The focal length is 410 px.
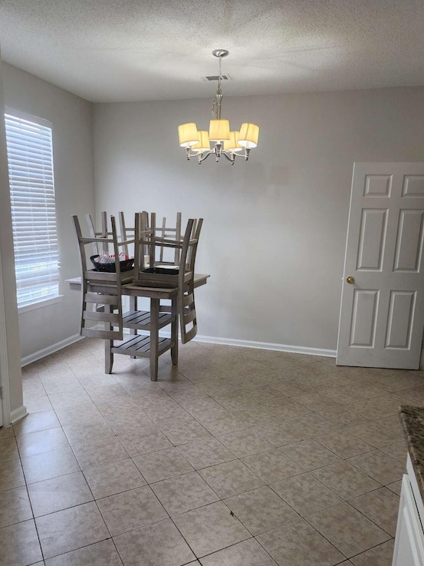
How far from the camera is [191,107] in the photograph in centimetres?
459

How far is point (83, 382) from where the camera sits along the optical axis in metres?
3.67

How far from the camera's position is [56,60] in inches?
138

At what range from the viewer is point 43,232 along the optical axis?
416cm

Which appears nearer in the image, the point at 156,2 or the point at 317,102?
the point at 156,2

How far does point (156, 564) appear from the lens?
1741 mm

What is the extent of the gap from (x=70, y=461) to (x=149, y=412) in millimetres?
789

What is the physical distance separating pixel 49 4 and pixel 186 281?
210 centimetres

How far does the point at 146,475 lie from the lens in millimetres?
2356

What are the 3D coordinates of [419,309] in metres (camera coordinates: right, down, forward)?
(2.02, 0.27, 4.03)

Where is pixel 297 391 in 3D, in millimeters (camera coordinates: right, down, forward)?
(759, 958, 3605)

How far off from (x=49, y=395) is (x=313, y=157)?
3.41 m

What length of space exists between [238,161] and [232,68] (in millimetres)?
1067

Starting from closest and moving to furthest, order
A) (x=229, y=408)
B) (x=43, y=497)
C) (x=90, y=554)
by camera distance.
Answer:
(x=90, y=554)
(x=43, y=497)
(x=229, y=408)

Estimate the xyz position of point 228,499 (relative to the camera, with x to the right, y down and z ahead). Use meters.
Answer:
(0.09, 1.17, 2.17)

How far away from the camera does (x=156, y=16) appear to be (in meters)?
2.66

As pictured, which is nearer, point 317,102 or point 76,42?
point 76,42

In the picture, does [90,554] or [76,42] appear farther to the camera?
[76,42]

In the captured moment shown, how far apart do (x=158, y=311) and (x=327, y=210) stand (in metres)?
2.09

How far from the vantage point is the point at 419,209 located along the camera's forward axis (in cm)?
389

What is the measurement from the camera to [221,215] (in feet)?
15.3

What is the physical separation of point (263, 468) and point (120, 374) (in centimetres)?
187

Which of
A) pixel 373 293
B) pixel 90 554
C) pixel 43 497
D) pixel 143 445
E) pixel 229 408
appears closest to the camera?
pixel 90 554
